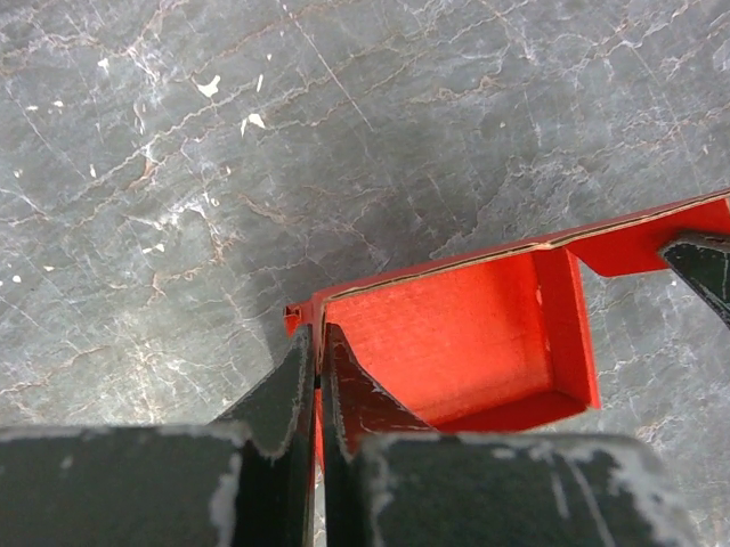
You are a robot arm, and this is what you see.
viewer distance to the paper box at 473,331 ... 242 mm
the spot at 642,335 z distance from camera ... 274 mm
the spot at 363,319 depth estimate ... 228 mm
